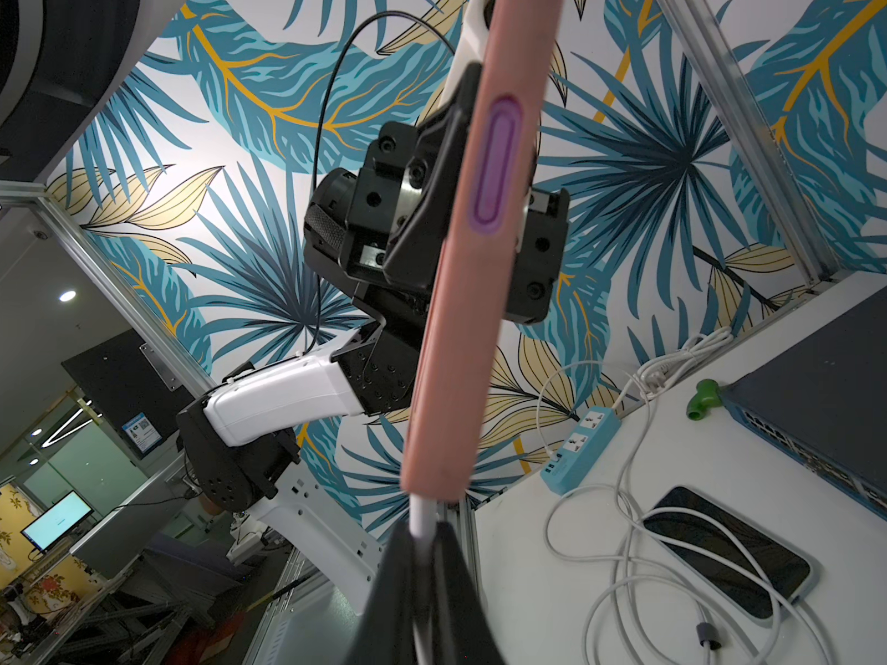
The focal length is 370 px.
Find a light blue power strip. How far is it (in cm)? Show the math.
Position in the image: (564, 472)
Edge pixels: (550, 488), (613, 411)
Apparent span = sqrt((613 - 550)**2 + (488 - 411)**2) = 99 px
Physical span ~ 16.3 cm
Distance from the camera = focal length * physical span / apparent span = 370 * 16.3 / 99 = 60.9 cm
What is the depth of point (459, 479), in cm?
6.7
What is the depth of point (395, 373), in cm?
33.0
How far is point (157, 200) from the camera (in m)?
0.676
